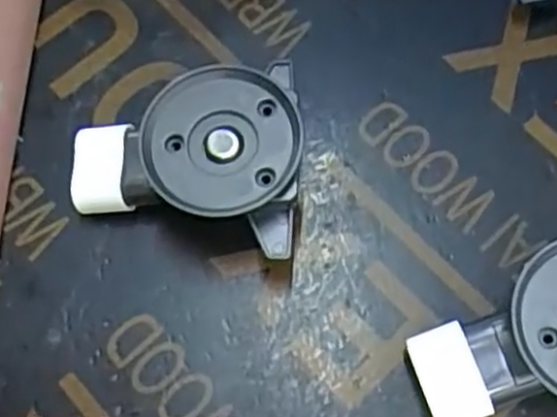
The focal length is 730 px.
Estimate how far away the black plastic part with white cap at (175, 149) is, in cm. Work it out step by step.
Opposite edges: (73, 159), (301, 159)
True span ~ 6.4 cm
Span in the image = 301 - 73 = 228 px
Distance = focal length * true span / span in the image = 730 * 6.4 / 228 = 20.5 cm
